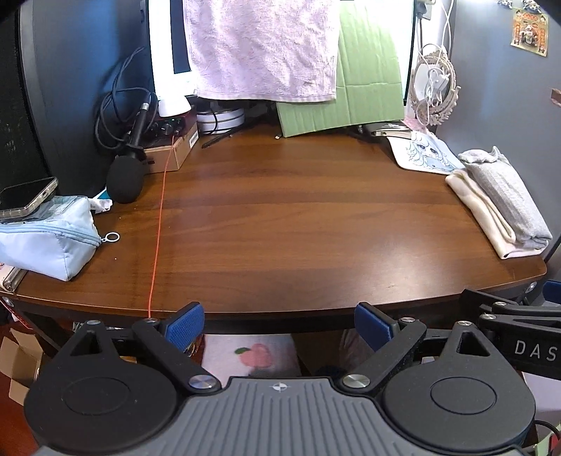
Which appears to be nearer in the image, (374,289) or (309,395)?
(309,395)

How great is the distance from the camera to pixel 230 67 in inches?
17.69

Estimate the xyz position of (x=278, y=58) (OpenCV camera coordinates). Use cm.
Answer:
(-0.4, -37.7, 43.1)

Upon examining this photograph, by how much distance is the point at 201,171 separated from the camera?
17.53 inches

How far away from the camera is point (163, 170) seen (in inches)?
17.58

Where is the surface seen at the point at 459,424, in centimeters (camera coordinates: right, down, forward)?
(3.8, 3.9, 3.5)

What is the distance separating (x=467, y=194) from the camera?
0.37m

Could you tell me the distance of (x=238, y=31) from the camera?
0.40m

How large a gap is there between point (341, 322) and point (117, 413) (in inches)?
9.51

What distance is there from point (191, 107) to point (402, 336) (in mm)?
545

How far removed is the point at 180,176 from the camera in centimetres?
43.4

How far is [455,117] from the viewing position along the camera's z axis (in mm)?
512

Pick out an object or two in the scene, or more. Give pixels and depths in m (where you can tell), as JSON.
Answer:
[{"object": "pale pink towel", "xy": [259, 49], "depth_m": 0.419}, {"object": "light blue zip pouch", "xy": [49, 239]}]

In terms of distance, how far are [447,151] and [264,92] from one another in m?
0.48

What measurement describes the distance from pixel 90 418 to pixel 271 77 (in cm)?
56.9

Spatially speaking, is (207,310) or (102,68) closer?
(207,310)

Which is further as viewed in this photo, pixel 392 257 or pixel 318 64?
pixel 318 64

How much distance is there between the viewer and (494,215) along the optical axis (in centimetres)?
31.2
